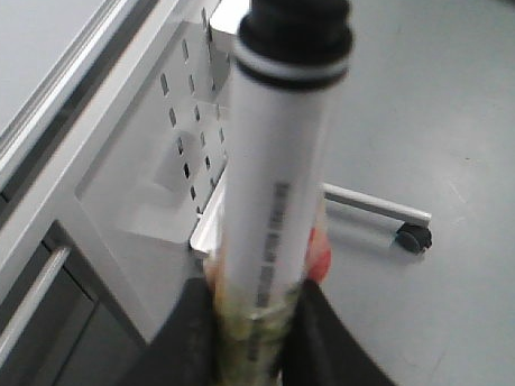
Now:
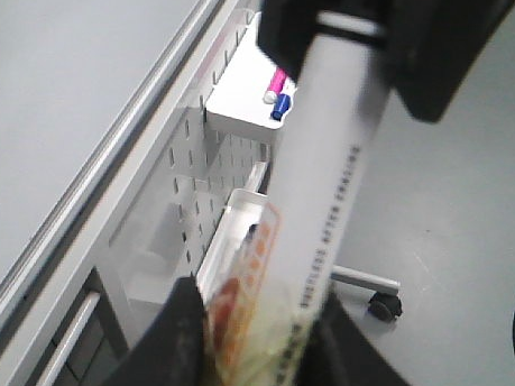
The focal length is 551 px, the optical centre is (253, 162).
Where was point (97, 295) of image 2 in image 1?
[66, 248]
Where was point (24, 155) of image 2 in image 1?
out of view
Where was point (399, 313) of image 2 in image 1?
[429, 245]
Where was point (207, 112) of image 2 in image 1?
[211, 30]
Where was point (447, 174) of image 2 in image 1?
[494, 97]
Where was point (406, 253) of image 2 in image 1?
[441, 181]
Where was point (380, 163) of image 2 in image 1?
[421, 83]
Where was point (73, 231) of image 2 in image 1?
[25, 180]
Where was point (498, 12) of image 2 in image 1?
moved
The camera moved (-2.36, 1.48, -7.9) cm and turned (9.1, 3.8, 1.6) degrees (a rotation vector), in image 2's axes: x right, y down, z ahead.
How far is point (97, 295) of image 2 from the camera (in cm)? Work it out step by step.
Same point in image 1: (66, 248)
Lens distortion: small
Corrected for the turn = (66, 248) rotated by (-9.1, -3.8, -1.6) degrees = (20, 350)
Shift in x = 20 - 97 = -77 px
Pixels from centre = 20 - 253 = -233 px
Depth = (focal length × move right - pixels from centre × move ahead) / shift = (551 × (-2.36) - (-233) × (-7.9)) / (-77) = (-1300.36 - 1840.7) / (-77) = -3141.06 / (-77) = 40.8 cm
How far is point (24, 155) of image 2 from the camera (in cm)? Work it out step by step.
Same point in image 1: out of view, so can't triangulate
Estimated depth ≈ 28.3 cm
